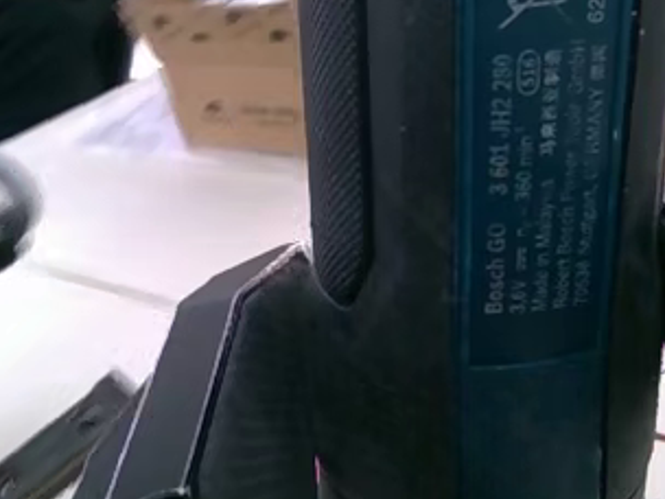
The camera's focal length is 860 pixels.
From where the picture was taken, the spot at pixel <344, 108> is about 73 mm away.
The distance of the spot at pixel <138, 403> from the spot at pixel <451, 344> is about 27 mm.
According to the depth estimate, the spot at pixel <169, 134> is 641 mm from the camera.
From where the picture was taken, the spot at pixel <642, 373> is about 84 mm away.
